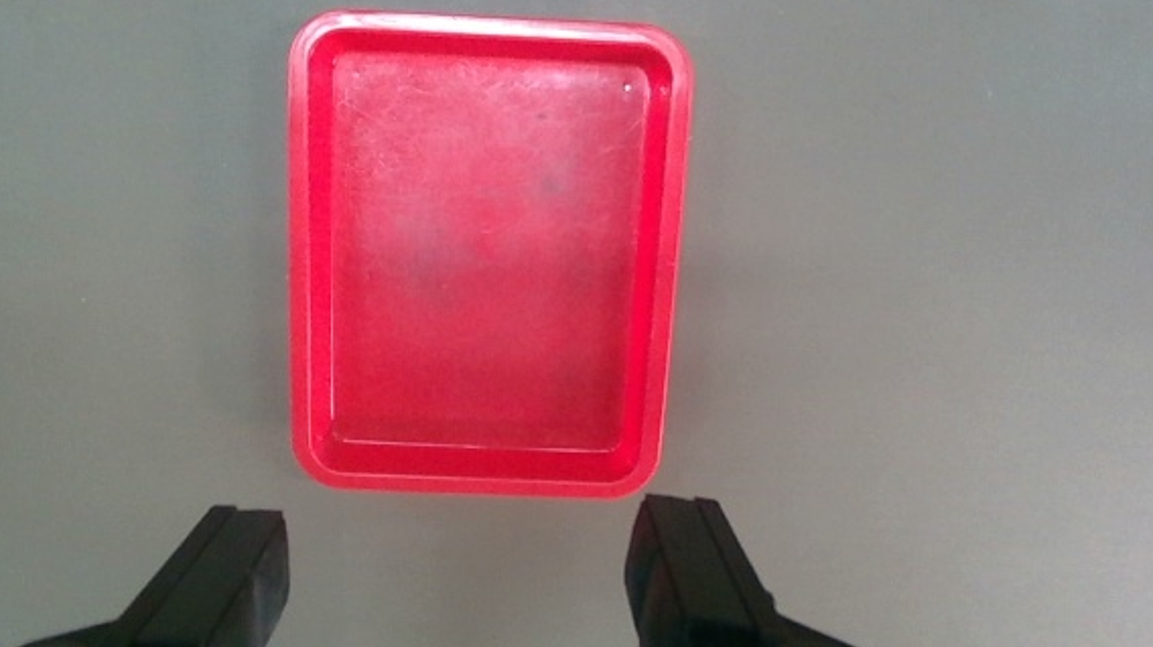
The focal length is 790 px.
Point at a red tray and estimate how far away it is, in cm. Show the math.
Pixel: (490, 165)
Edge pixels: (470, 491), (493, 19)
Span in pixels = √((493 − 470)² + (491 − 19)²) = 473 px
True span ≈ 33.1 cm
Distance from the camera = focal length × true span / span in pixels = 790 × 33.1 / 473 = 55.3 cm
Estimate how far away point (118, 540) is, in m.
0.608
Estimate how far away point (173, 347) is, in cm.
57.8
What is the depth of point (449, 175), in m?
0.553
